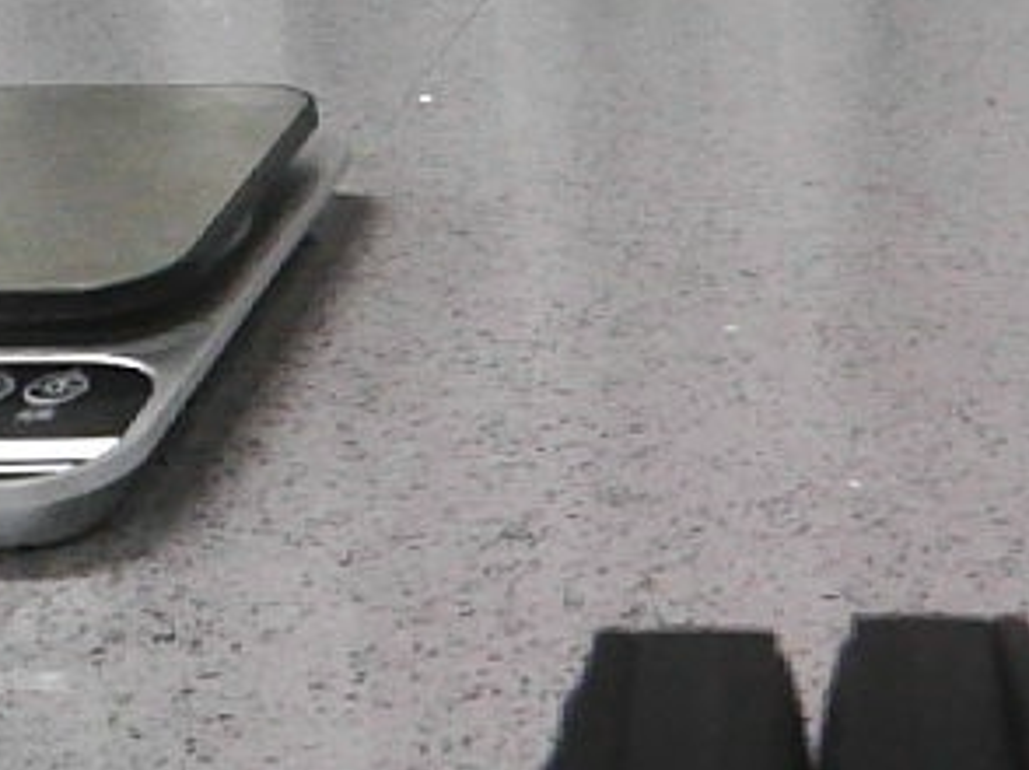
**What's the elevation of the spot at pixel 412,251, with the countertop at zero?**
0.0 cm

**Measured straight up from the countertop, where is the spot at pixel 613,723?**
10.9 cm

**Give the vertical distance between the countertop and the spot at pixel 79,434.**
2.1 cm

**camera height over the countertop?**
16.9 cm

